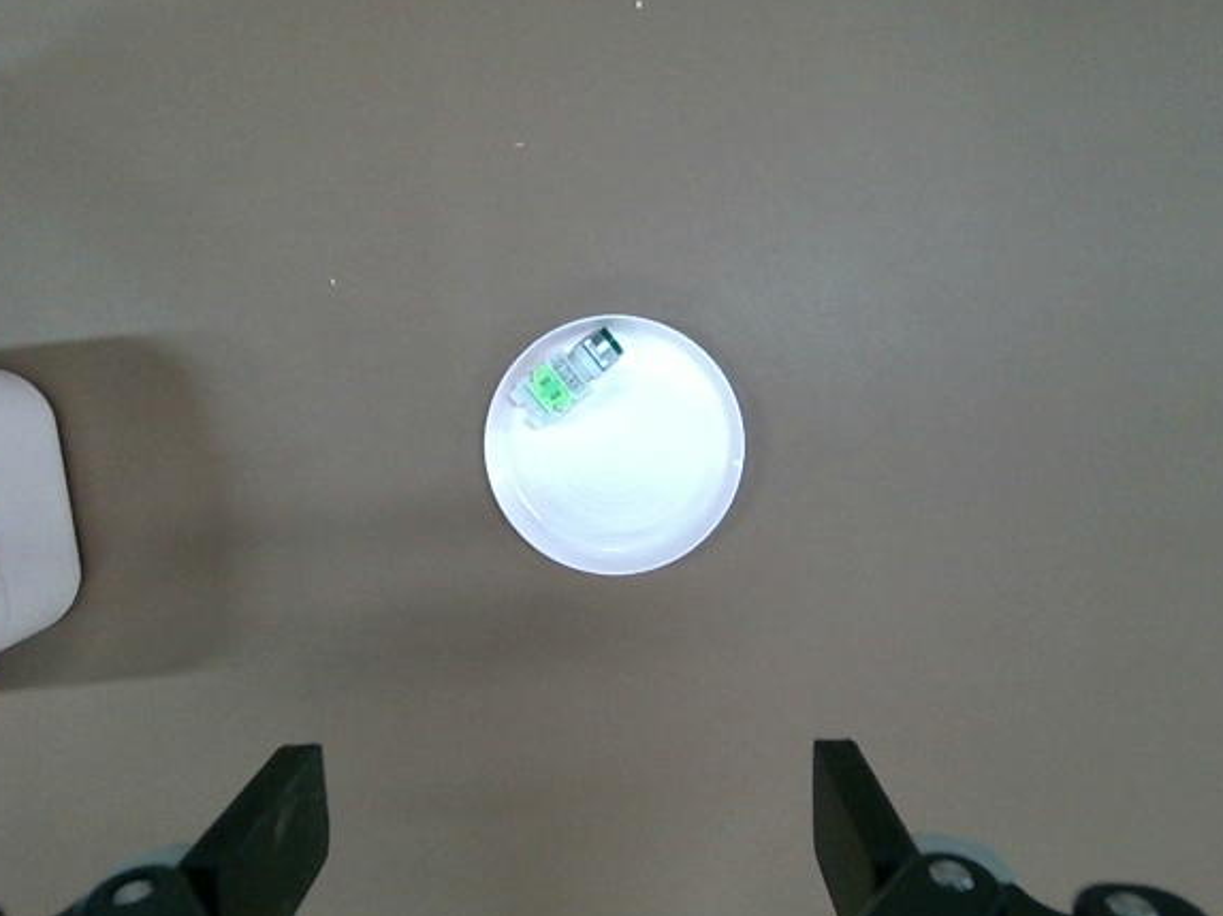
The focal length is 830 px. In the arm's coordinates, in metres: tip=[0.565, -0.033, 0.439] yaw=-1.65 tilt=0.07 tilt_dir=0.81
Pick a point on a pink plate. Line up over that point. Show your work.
Pink plate: at (643, 496)
Where the gripper would land: (638, 493)
Error right in the picture ≈ 0.003 m
Error up in the picture ≈ -0.002 m
Picture right, in the arm's axes = (cos(yaw), sin(yaw)) = (cos(-1.65), sin(-1.65)) = (-0.079, -0.997)
Picture up, in the arm's axes = (-sin(yaw), cos(yaw)) = (0.997, -0.079)
Move = error right × picture right + error up × picture up = 0.003 × (-0.079, -0.997) + (-0.002) × (0.997, -0.079) = (-0.002, -0.003) m
Goal = tip + move = (0.565, -0.033) + (-0.002, -0.003) = (0.563, -0.036) m
Distance to move = √((-0.002)² + (-0.003)²) = 0.004 m
Lined up before moving (within 0.02 m)? 0.004 < 0.02, so yes
